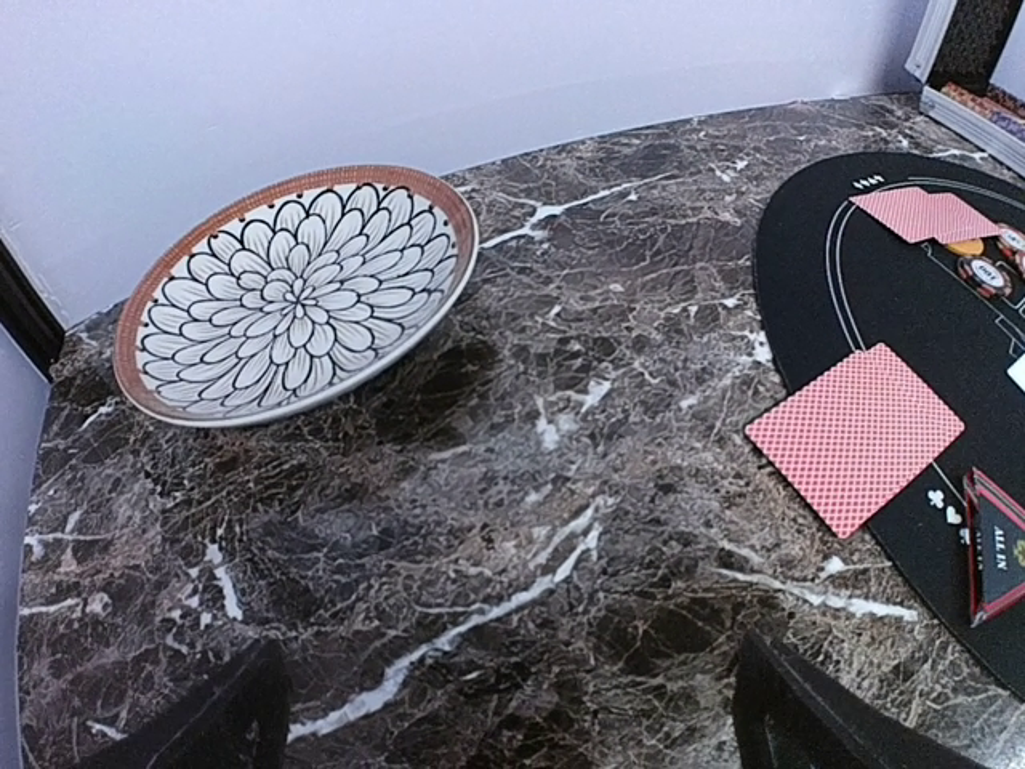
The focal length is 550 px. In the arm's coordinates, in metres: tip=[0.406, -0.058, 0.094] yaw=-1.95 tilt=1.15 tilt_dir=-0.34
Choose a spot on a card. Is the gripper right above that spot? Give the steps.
Card: at (844, 439)
Going straight down, the gripper lands at: (531, 725)
Offset right in the image ≈ 0.139 m
Offset up in the image ≈ 0.096 m
Image right, in the arm's axes = (cos(yaw), sin(yaw)) = (cos(-1.95), sin(-1.95)) = (-0.370, -0.929)
Image up, in the arm's axes = (-sin(yaw), cos(yaw)) = (0.929, -0.370)
Move = offset right × image right + offset up × image up = 0.139 × (-0.370, -0.929) + 0.096 × (0.929, -0.370) = (0.038, -0.165) m
Target = tip + move = (0.406, -0.058) + (0.038, -0.165) = (0.444, -0.223) m
Length of the move = √(0.038² + (-0.165)²) = 0.169 m
Lined up (within 0.02 m)? 0.169 ≥ 0.02, so no
